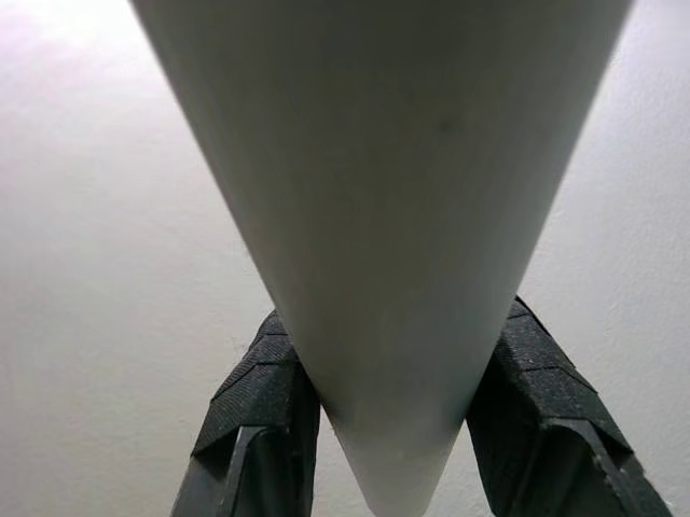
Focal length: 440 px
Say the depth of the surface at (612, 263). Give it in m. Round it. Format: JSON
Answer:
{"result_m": 0.27}
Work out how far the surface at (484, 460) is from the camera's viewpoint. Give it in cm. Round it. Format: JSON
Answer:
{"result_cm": 7}
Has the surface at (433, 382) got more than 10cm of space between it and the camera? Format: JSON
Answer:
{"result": false}
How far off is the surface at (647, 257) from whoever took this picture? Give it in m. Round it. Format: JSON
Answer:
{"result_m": 0.27}
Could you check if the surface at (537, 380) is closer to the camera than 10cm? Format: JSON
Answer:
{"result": true}
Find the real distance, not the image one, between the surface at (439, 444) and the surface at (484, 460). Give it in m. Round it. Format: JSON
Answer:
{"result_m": 0.01}
